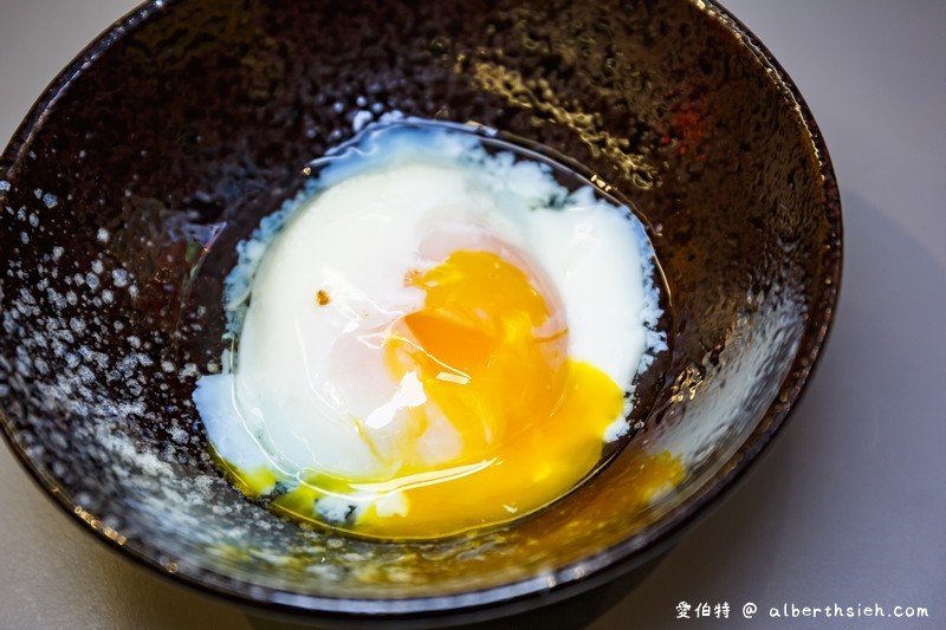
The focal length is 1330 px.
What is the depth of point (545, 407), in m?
0.218
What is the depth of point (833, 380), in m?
0.234
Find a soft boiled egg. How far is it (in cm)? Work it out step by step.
Position in the image: (432, 339)
Edges: (215, 446), (641, 233)
Span in pixels = sqrt((641 - 215)^2 + (446 - 233)^2) = 476 px
Real span ≈ 8.0 cm
Distance from the camera = focal length * real span / span in pixels = 1330 * 8.0 / 476 = 22.4 cm
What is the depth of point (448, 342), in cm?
22.1
